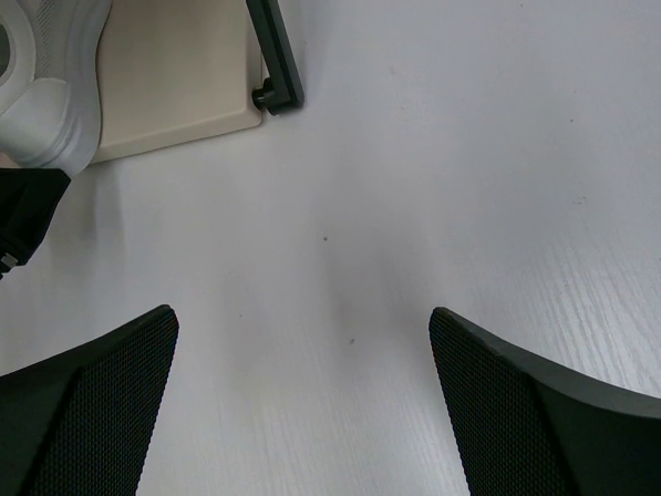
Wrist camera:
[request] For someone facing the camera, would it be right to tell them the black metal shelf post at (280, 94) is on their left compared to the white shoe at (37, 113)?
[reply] yes
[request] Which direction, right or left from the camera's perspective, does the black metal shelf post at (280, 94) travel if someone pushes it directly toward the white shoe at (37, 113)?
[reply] left
